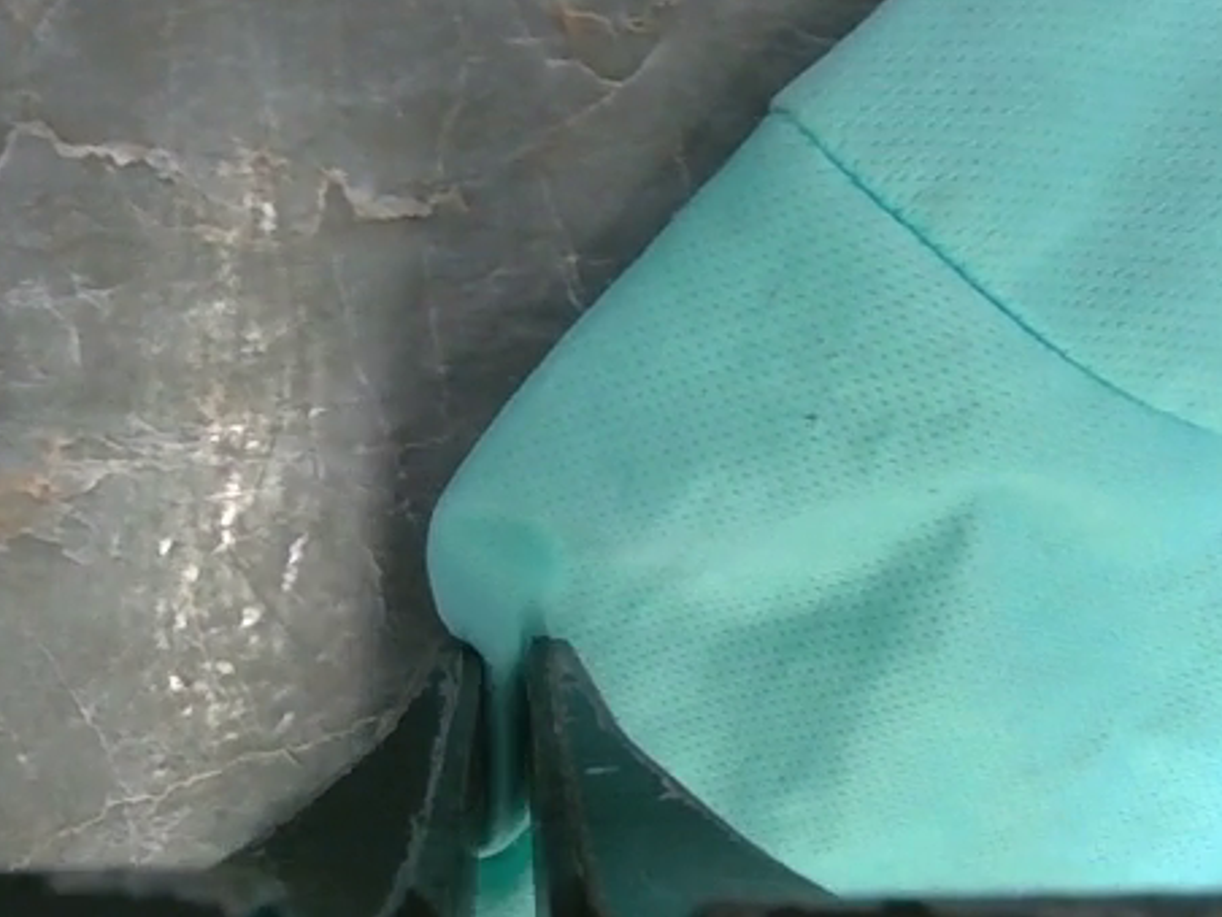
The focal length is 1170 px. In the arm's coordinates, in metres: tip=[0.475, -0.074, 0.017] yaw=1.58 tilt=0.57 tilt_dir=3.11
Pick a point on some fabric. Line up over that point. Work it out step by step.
Fabric: pixel (1055, 496)
Where the gripper would land: (506, 663)
Offset right in the picture ≈ 0.066 m
Offset up in the picture ≈ 0.023 m
Picture right, in the arm's axes = (cos(yaw), sin(yaw)) = (cos(1.58), sin(1.58)) = (-0.009, 1.000)
Picture up, in the arm's axes = (-sin(yaw), cos(yaw)) = (-1.000, -0.009)
Move = offset right × picture right + offset up × picture up = 0.066 × (-0.009, 1.000) + 0.023 × (-1.000, -0.009) = (-0.024, 0.066) m
New position = tip + move = (0.475, -0.074) + (-0.024, 0.066) = (0.451, -0.008) m
Length of the move = √((-0.024)² + 0.066²) = 0.070 m
Lined up before moving (within 0.02 m)? 0.070 ≥ 0.02, so no
